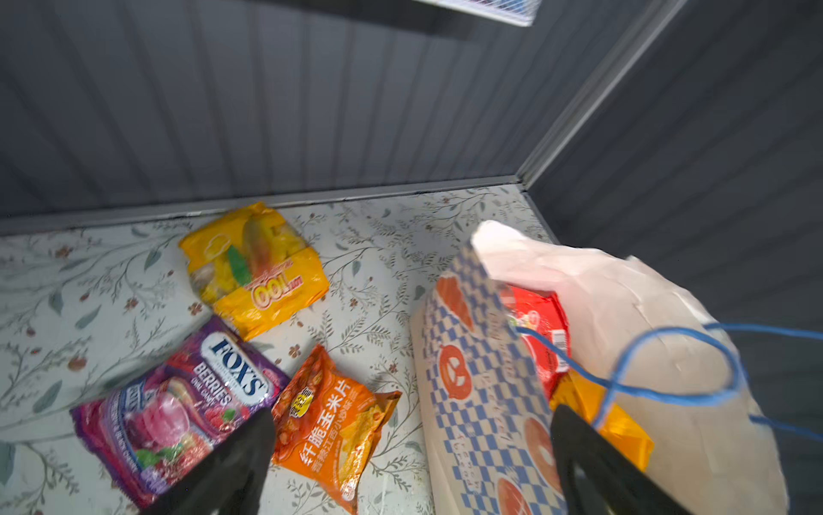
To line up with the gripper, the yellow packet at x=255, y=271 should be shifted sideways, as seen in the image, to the right.
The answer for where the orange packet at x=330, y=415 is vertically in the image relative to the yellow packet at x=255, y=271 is down.
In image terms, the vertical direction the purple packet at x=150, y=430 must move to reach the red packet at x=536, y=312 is up.
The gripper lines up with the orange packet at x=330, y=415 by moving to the left.
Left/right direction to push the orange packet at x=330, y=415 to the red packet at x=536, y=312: right.
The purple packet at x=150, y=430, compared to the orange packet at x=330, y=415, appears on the left side in the image.
